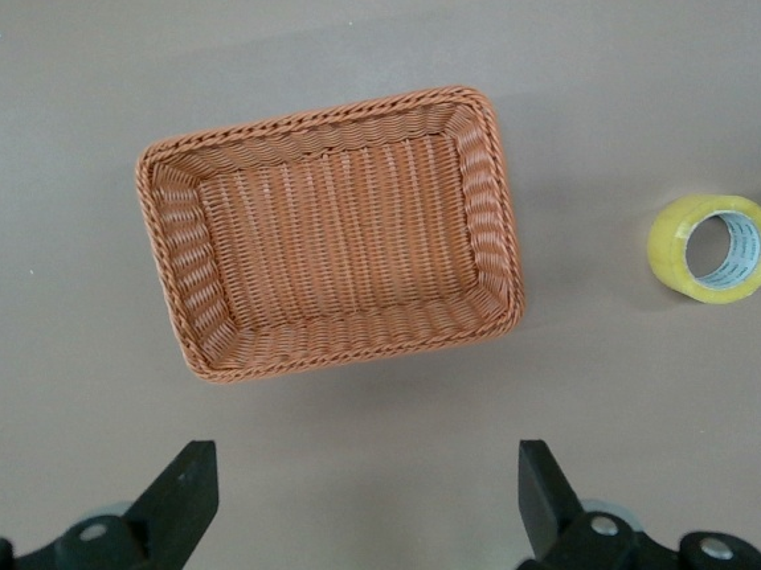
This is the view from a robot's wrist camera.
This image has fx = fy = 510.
Q: Should the hand be moved left or right to match up with the brown basket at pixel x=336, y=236?
A: left
Q: wrist cam: the brown basket above or below the jaws' center line, how far
A: up: 5.2 centimeters
Q: Measured only along the gripper's pointing direction, how far away from the fingertips is the brown basket?
A: approx. 38.5 centimeters
